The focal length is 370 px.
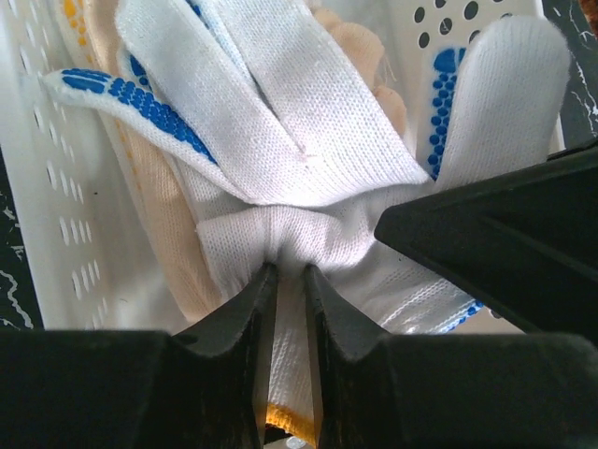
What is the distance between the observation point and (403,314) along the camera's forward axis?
136mm

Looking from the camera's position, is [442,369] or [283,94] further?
[283,94]

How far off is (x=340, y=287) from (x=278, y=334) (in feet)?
0.099

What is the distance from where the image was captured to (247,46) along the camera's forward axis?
126 millimetres

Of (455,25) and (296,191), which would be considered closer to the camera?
(296,191)

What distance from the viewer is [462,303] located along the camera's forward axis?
0.445 feet

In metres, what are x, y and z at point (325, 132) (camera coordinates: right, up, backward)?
(0.012, 0.033, -0.125)

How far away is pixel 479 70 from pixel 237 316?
0.349 ft

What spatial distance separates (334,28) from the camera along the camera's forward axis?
0.184m

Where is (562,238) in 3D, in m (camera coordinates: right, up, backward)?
(0.079, -0.003, -0.106)

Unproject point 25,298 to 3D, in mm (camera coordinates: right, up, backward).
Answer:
(-109, -29, -148)

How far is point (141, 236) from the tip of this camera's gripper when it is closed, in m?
0.070

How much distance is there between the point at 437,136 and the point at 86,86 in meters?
0.120

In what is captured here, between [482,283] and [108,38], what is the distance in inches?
6.52

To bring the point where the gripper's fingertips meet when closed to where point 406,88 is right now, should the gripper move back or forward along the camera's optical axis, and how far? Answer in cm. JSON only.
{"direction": "forward", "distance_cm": 7.9}

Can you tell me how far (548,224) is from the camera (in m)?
0.107

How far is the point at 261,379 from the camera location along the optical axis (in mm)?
90

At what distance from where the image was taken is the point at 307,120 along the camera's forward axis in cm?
12.5

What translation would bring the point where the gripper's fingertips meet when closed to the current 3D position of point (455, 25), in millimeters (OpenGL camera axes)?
(88, 127, -44)

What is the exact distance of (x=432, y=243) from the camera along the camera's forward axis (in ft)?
0.414

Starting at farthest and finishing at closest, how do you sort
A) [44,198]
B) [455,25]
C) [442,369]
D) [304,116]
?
[455,25] → [304,116] → [44,198] → [442,369]

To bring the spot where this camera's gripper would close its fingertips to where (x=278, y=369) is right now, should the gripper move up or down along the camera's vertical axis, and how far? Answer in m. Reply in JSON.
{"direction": "down", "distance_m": 0.035}

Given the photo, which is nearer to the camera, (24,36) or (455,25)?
(24,36)

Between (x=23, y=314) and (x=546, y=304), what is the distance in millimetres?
192

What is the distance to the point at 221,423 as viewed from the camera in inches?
2.28

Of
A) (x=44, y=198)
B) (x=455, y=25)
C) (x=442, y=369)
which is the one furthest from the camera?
(x=455, y=25)

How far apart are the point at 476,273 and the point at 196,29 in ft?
0.412
